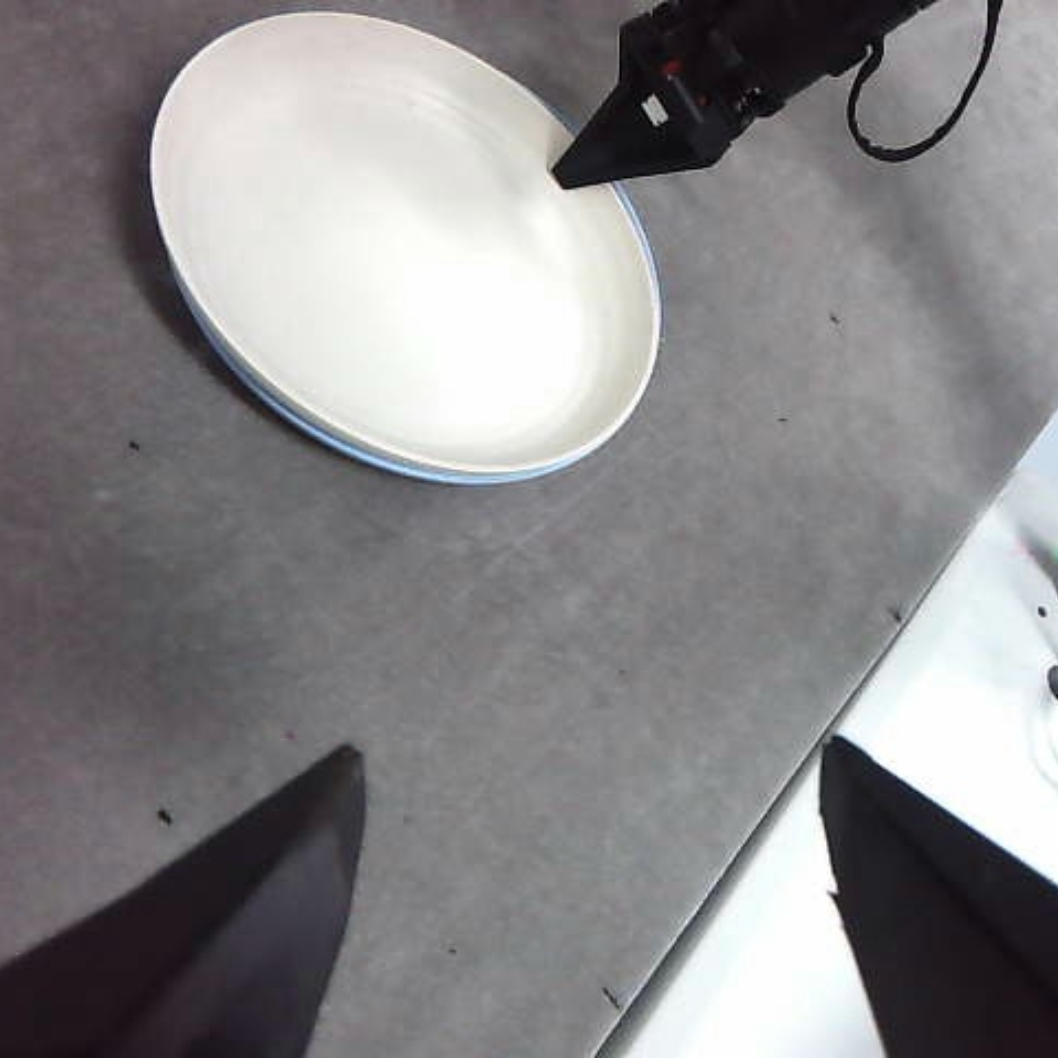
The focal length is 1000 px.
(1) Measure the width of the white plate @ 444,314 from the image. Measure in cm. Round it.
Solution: 21
